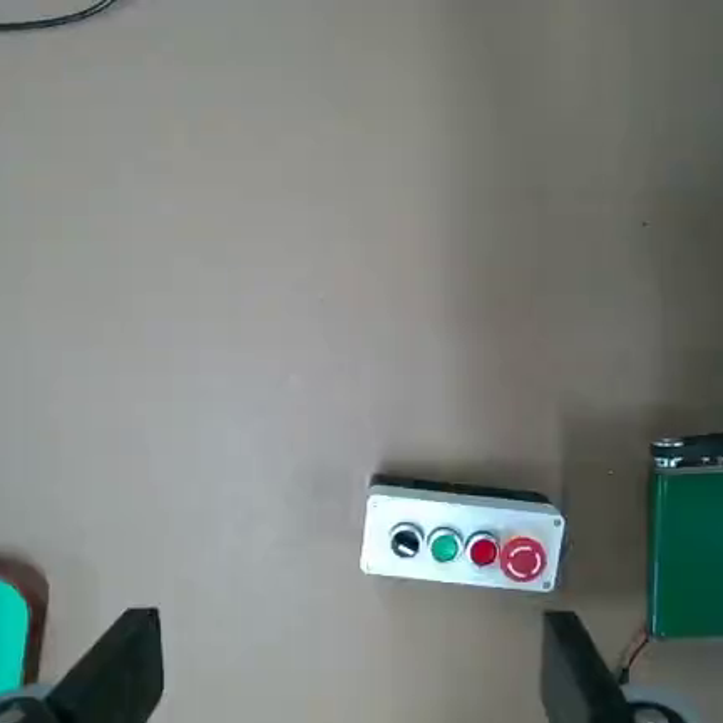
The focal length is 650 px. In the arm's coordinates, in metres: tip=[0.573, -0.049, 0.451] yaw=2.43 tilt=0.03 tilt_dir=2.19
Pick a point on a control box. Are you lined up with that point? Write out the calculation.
Control box: at (430, 531)
Going straight down, the gripper lands at: (376, 400)
Gap right in the image ≈ 0.047 m
Gap up in the image ≈ -0.105 m
Image right, in the arm's axes = (cos(yaw), sin(yaw)) = (cos(2.43), sin(2.43)) = (-0.757, 0.653)
Image up, in the arm's axes = (-sin(yaw), cos(yaw)) = (-0.653, -0.757)
Move = gap right × image right + gap up × image up = 0.047 × (-0.757, 0.653) + (-0.105) × (-0.653, -0.757) = (0.033, 0.110) m
Goal = tip + move = (0.573, -0.049) + (0.033, 0.110) = (0.606, 0.061) m
Length of the move = √(0.033² + 0.110²) = 0.115 m
Lined up (within 0.02 m)? 0.115 ≥ 0.02, so no
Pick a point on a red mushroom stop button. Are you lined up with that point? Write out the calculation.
Red mushroom stop button: at (524, 559)
Going straight down, the gripper lands at: (376, 400)
Gap right in the image ≈ 0.124 m
Gap up in the image ≈ -0.124 m
Image right, in the arm's axes = (cos(yaw), sin(yaw)) = (cos(2.43), sin(2.43)) = (-0.757, 0.653)
Image up, in the arm's axes = (-sin(yaw), cos(yaw)) = (-0.653, -0.757)
Move = gap right × image right + gap up × image up = 0.124 × (-0.757, 0.653) + (-0.124) × (-0.653, -0.757) = (-0.013, 0.175) m
Goal = tip + move = (0.573, -0.049) + (-0.013, 0.175) = (0.560, 0.126) m
Length of the move = √((-0.013)² + 0.175²) = 0.175 m
Lined up (within 0.02 m)? 0.175 ≥ 0.02, so no
